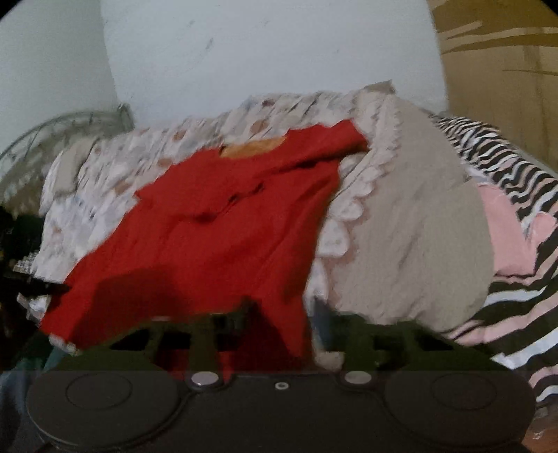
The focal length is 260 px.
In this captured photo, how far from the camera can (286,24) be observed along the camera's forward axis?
1.138m

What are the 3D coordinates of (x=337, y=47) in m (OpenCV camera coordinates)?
(0.316, -1.099, 1.158)

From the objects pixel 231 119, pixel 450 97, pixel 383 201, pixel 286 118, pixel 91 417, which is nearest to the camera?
pixel 91 417

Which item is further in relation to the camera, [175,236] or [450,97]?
[450,97]

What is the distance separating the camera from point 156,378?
5.1 centimetres

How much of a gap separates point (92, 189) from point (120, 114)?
135.3 centimetres

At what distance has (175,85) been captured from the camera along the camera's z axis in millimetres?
1512

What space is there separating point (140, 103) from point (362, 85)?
5.416ft

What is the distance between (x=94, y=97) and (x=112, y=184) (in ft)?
4.940

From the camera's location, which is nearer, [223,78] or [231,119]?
[231,119]

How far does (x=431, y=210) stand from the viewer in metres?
0.211

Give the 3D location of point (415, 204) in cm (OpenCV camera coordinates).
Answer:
(12.7, -3.5, 22.4)

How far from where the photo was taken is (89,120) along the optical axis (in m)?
1.375

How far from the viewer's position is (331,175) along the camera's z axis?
0.308 m

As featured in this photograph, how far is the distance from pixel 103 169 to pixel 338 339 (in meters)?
1.046

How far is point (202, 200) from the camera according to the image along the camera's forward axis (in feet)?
1.099

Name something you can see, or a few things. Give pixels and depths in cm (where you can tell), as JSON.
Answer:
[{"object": "pale wall", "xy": [262, 52], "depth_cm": 128.0}, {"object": "black-and-white striped cloth", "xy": [505, 167]}]

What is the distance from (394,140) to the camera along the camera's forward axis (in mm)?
420
